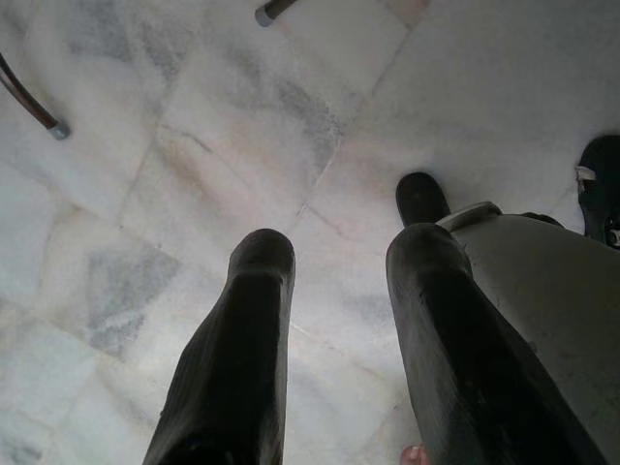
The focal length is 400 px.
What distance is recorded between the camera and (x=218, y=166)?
2.051ft

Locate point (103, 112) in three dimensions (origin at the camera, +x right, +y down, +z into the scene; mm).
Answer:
(-339, -191, 637)

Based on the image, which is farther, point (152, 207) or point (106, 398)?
point (106, 398)

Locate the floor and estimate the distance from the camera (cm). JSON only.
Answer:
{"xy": [146, 193], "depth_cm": 65.4}

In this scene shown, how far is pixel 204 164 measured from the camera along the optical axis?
2.060 feet

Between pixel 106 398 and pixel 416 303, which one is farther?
pixel 106 398

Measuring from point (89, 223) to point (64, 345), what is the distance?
250 millimetres

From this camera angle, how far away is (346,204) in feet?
1.989

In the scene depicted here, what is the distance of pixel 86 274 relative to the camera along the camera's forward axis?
2.307 feet

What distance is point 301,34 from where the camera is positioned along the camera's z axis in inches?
22.69

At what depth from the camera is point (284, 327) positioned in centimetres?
7.5

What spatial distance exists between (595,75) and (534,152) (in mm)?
126

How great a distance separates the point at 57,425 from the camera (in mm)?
782

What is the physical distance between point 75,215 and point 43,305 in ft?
0.636

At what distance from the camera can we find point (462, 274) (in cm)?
7.6

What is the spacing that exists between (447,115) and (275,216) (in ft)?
0.974

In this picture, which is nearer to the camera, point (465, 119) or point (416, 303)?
point (416, 303)

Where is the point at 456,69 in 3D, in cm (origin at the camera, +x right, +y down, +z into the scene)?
(20.4, -22.9, 55.6)
